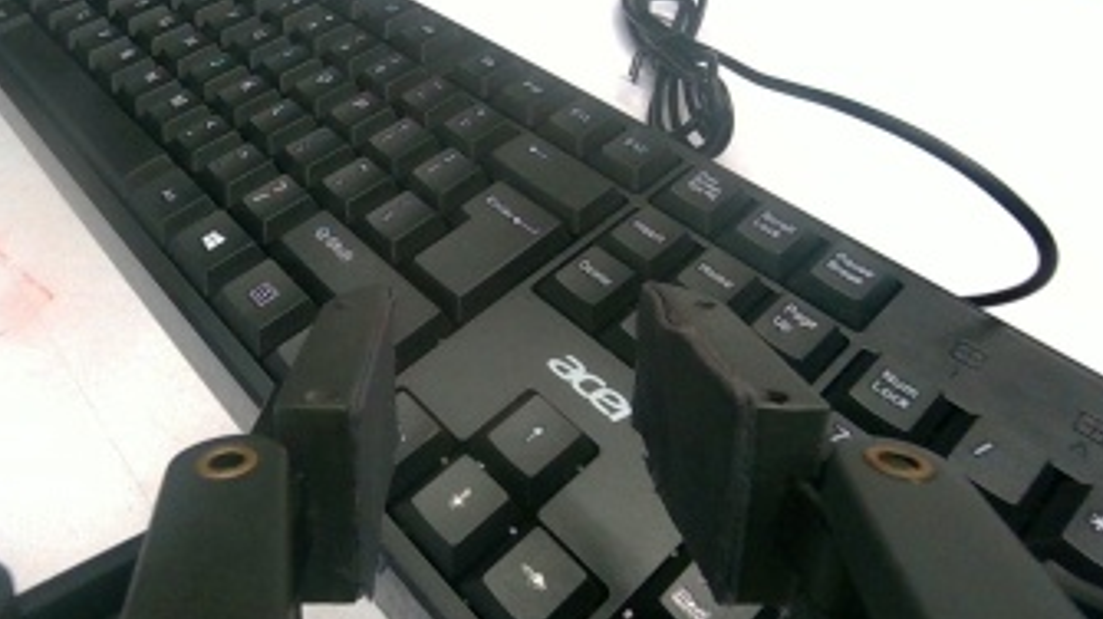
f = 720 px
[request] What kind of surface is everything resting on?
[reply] It is resting on a plain white surface with faint reddish marks at the left.
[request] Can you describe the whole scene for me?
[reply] A black Acer keyboard lies diagonally across a white surface, with its cable bundled up and looping around behind it. Two dark gripper jaws reach in from the bottom of the view, over the area around the arrow keys. There are faint reddish marks on the surface at the left.
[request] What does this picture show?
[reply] A robot gripper's two dark jaws are held over a black Acer computer keyboard on a white surface.
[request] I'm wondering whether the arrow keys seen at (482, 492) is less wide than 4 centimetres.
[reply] Yes.
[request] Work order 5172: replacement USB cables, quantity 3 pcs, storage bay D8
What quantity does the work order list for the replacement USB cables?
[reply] 3 pcs
